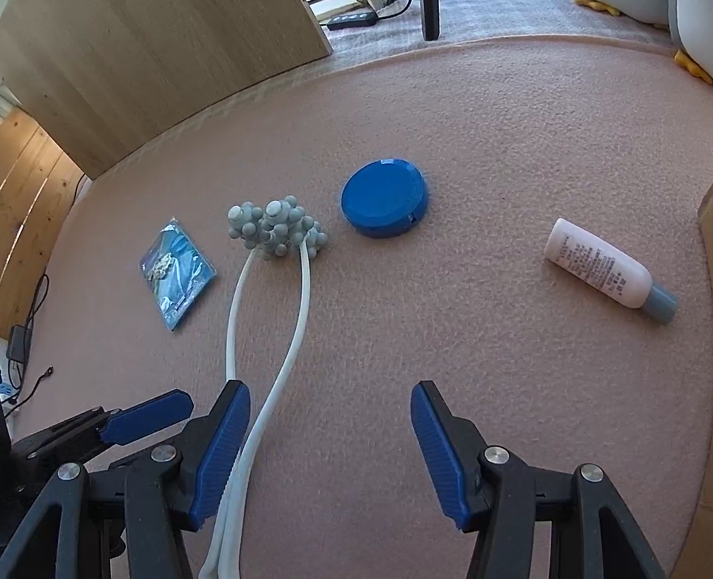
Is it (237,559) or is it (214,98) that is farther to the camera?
(214,98)

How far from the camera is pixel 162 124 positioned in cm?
40.5

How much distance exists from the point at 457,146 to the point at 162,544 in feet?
0.75

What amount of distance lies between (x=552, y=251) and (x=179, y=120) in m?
0.48

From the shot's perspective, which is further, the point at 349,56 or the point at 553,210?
the point at 349,56

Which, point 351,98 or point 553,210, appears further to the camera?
point 351,98

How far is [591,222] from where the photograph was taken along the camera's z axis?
0.474 feet

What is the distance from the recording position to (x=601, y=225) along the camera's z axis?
0.14 metres

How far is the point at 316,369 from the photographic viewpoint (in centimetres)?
17.4

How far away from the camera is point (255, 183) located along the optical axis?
0.26 metres

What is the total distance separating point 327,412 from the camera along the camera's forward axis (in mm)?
163

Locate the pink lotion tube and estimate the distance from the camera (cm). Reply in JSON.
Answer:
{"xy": [604, 269], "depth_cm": 11.9}

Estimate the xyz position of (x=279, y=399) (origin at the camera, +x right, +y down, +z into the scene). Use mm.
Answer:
(-41, 60, 176)

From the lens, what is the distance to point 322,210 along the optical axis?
0.22 metres

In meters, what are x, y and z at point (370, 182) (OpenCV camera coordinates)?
(0.009, -0.062, 0.192)

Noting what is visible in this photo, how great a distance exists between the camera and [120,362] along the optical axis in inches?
9.80

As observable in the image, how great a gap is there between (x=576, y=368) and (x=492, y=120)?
159 millimetres

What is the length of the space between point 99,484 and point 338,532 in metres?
0.12
